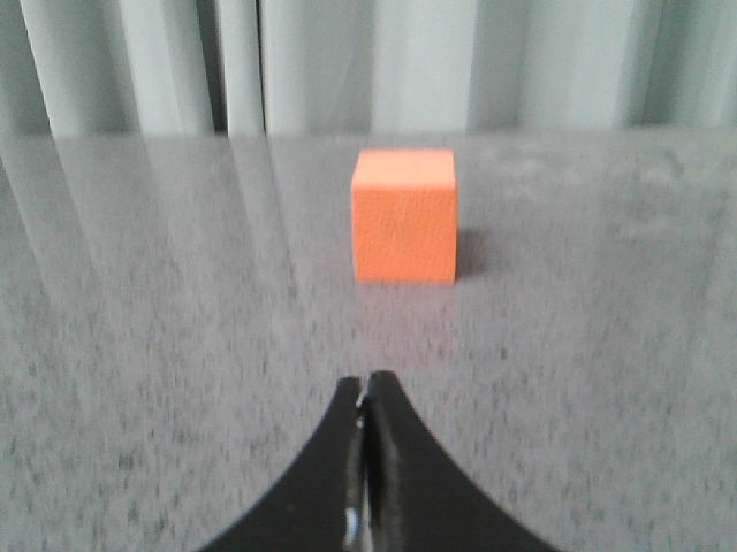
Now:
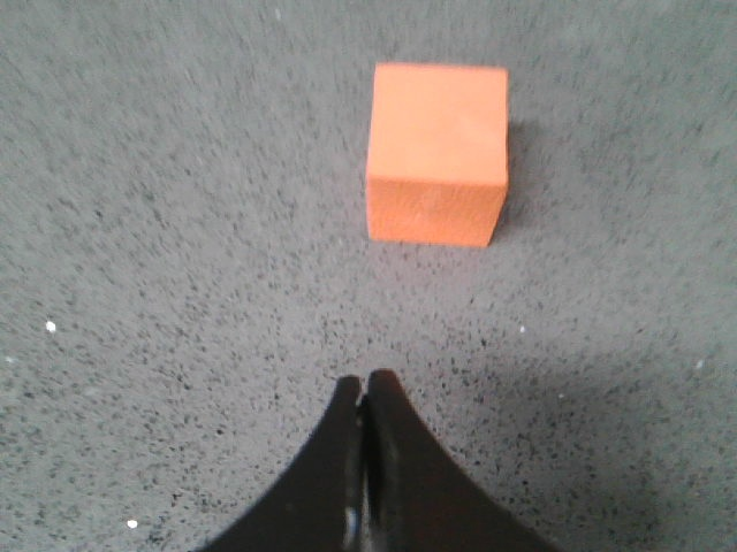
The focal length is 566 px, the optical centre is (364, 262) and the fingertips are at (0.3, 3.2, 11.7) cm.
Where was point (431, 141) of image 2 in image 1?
[399, 172]
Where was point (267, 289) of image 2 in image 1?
[270, 320]
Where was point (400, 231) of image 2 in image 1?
[381, 264]
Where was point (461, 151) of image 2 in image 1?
[421, 175]
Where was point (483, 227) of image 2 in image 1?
[446, 249]
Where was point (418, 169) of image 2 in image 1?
[390, 181]
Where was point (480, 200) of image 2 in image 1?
[440, 209]
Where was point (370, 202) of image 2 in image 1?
[354, 224]
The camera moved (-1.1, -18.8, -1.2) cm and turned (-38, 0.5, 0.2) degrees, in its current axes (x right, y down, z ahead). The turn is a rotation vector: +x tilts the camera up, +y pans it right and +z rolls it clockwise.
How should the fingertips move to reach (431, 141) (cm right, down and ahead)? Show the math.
In image 1: (399, 172)
Lens distortion: small
Corrected for the turn = (399, 172) rotated by (38, -0.5, -0.2) degrees = (407, -346)
Disparity in y = -346 - 141 = -487 px
Pixels from centre = -346 - 262 = -608 px
Depth = (focal length * move down - pixels from centre * move ahead) / disparity = (566 * (-18.8) - (-608) * (-1.2)) / (-487) = (-10640.8 - 729.6) / (-487) = -11370.4 / (-487) = 23.3 cm
Right of the camera = (x - centre x) * depth / focal length = (431 - 364) * 23.3 / 566 = 2.8 cm
Down from the camera = (y - centre y) * depth / focal length = (141 - 262) * 23.3 / 566 = -5.0 cm
Offset = (right, down, depth) - fingertips = (2.8, -5.0, 23.3) - (0.3, 3.2, 11.7) = (2.5, -8.2, 11.6) cm
If I closed now, would that point be between the fingertips? no
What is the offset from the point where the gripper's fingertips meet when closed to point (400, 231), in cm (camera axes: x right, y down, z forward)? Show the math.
In image 1: (381, 264)
Lens distortion: small
Corrected for the turn = (381, 264) rotated by (38, -0.5, -0.2) degrees = (379, -177)
Disparity in y = -177 - 231 = -408 px
Pixels from centre = -177 - 262 = -439 px
Depth = (focal length * move down - pixels from centre * move ahead) / disparity = (566 * (-18.8) - (-439) * (-1.2)) / (-408) = (-10640.8 - 526.8) / (-408) = -11167.6 / (-408) = 27.4 cm
Right of the camera = (x - centre x) * depth / focal length = (400 - 364) * 27.4 / 566 = 1.7 cm
Down from the camera = (y - centre y) * depth / focal length = (231 - 262) * 27.4 / 566 = -1.5 cm
Offset = (right, down, depth) - fingertips = (1.7, -1.5, 27.4) - (0.3, 3.2, 11.7) = (1.4, -4.7, 15.7) cm
If I closed now, would that point be between the fingertips? no
